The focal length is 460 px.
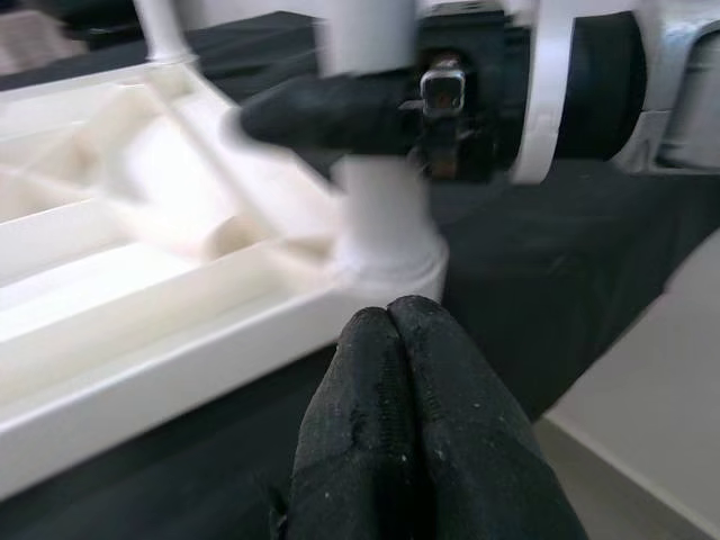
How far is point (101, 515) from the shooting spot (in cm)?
15.8

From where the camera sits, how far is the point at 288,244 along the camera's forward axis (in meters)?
0.22

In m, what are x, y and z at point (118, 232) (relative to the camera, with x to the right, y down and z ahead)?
(-0.143, -0.022, 0.263)

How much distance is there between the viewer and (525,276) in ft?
0.80

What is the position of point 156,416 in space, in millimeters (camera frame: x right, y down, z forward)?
(-78, 55, 170)

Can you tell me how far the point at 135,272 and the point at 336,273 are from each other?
0.412 feet

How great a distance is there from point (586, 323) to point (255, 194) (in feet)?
0.65

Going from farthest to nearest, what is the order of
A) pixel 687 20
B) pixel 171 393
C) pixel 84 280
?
pixel 84 280 → pixel 171 393 → pixel 687 20

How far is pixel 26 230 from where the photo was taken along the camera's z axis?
247mm

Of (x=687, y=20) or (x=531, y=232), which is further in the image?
(x=531, y=232)

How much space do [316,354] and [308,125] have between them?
0.10m

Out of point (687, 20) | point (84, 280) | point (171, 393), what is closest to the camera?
point (687, 20)

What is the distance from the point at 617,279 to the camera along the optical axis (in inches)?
10.44

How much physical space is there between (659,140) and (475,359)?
114mm

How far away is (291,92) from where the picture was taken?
144 millimetres

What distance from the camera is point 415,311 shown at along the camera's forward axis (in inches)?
3.35

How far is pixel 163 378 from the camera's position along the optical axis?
0.16 metres

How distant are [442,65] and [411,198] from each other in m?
0.05

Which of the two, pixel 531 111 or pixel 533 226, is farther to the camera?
pixel 533 226

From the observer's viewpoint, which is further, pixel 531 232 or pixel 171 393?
pixel 531 232

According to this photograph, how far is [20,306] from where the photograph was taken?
23.0 cm

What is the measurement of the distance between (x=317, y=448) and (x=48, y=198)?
11.89 inches

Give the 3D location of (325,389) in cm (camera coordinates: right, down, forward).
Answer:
(-0.6, 2.0, 7.4)
